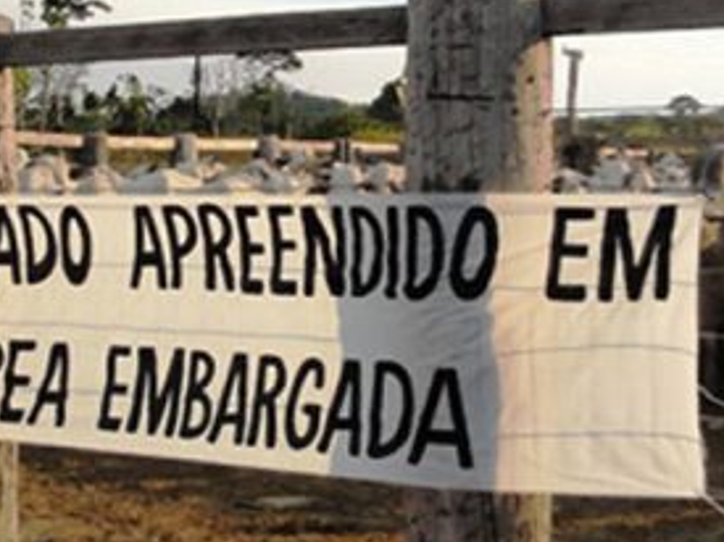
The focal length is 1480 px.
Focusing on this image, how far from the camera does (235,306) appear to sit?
4.79 meters

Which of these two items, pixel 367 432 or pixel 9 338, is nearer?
pixel 367 432

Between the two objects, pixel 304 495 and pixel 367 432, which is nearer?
pixel 367 432

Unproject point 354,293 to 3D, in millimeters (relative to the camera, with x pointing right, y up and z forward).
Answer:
(-26, -69, 4546)

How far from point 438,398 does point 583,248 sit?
60 cm

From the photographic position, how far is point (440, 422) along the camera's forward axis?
4354 mm

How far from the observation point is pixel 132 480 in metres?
8.55

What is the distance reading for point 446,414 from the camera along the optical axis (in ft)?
14.3

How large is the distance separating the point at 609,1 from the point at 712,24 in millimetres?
313

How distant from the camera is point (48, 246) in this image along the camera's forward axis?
525 centimetres

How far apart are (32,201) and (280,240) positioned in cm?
111

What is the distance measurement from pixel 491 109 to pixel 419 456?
1.06 meters

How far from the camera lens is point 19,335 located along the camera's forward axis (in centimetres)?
526

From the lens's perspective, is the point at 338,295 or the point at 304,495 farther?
the point at 304,495

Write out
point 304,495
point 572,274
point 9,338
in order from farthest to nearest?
point 304,495 > point 9,338 > point 572,274

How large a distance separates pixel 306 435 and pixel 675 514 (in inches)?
144

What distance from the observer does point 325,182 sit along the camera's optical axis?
42.4 ft

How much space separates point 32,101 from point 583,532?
19.4 metres

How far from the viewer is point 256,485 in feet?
27.5

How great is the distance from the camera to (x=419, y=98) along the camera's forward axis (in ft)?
15.0

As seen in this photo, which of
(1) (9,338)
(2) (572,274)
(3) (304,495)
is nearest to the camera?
(2) (572,274)

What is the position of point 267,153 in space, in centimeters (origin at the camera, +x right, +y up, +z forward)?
(-120, 147, 1866)

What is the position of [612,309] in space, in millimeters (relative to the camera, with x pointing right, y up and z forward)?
(708, -110, 4255)
